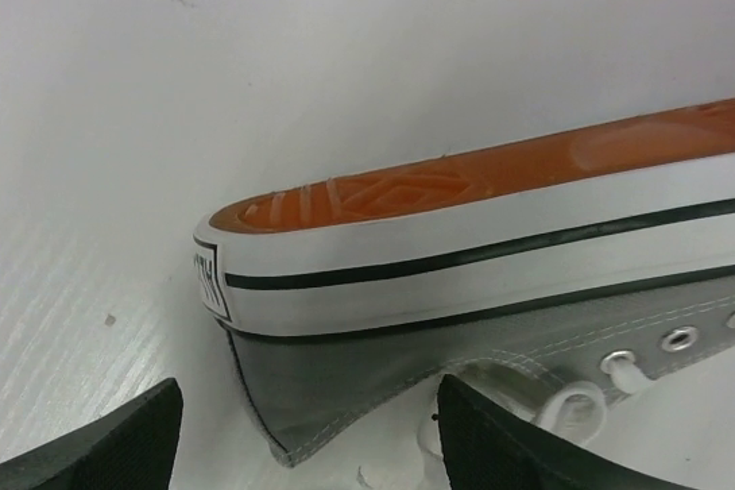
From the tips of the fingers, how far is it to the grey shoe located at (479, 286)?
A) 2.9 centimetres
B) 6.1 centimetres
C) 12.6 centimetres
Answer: B) 6.1 centimetres
